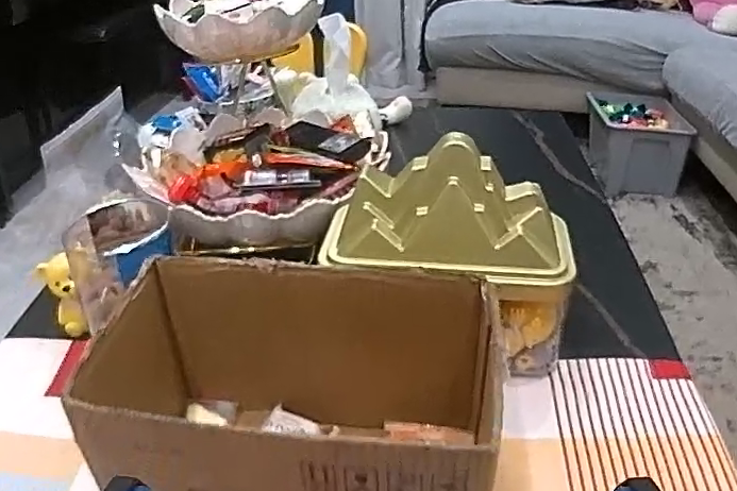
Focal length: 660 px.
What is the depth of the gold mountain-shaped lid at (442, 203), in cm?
53.2
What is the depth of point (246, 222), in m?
0.595
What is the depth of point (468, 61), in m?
1.918
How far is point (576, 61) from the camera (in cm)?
184.1
